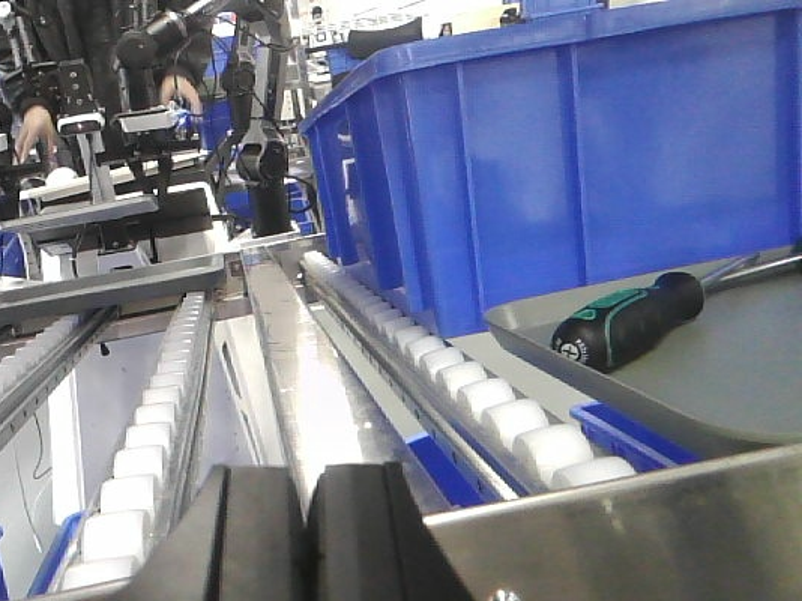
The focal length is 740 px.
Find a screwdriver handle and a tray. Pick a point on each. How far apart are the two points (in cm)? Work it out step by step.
Screwdriver handle: pixel (625, 320), depth ≈ 33.1 cm
Tray: pixel (742, 361), depth ≈ 32.6 cm
Difference in the image plane ≈ 5.2 cm
Depth difference = 33.1 − 32.6 = 0.5 cm
Distance = √(difference in the image plane² + depth difference²) = √(5.2² + 0.5²) = 5.2 cm
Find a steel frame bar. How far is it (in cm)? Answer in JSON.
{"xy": [652, 588], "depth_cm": 19.0}
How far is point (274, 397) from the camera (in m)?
0.37
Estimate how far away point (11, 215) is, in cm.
116.4
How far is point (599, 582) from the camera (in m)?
0.19
